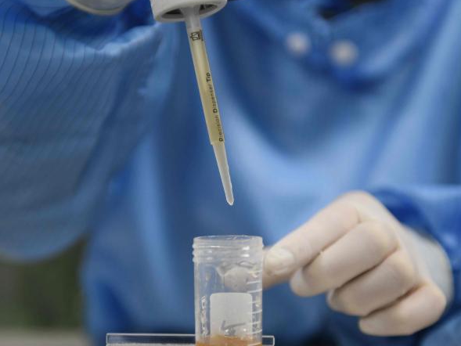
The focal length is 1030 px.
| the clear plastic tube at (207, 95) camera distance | 0.448 m |
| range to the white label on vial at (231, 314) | 0.436 m |
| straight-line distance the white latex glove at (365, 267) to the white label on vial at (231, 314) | 0.086 m |
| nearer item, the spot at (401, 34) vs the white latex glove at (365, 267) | the white latex glove at (365, 267) |
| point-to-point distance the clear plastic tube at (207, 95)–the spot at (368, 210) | 0.120 m |
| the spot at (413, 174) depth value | 0.618 m |
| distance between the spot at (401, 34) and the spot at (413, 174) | 0.085 m |
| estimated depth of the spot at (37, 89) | 0.496 m |
